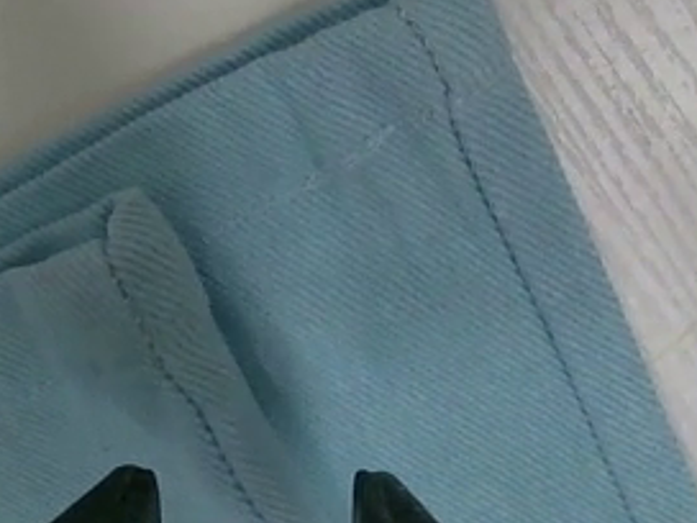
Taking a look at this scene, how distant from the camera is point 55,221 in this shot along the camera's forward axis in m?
0.153

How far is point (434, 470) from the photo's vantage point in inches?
6.77

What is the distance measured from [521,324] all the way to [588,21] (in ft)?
0.154

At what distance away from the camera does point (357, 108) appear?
0.498ft

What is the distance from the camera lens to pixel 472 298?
0.534ft

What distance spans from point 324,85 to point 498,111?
0.026 metres

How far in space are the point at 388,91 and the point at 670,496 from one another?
0.086 m

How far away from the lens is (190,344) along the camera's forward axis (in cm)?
15.9

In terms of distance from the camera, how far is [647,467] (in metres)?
0.173

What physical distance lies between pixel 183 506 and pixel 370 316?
0.151 feet

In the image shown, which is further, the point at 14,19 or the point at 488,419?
the point at 488,419

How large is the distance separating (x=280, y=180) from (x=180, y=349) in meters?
0.031

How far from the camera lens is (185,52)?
0.493ft

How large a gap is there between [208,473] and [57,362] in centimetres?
3.1

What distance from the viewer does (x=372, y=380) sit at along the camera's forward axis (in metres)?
0.166

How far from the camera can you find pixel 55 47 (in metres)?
0.148

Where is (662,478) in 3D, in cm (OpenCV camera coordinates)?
(5.5, 3.8, 17.4)

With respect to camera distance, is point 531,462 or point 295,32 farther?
point 531,462

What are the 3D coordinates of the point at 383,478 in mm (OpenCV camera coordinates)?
(5, 29, 134)

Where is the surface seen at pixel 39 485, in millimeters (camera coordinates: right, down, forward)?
(-53, 38, 165)
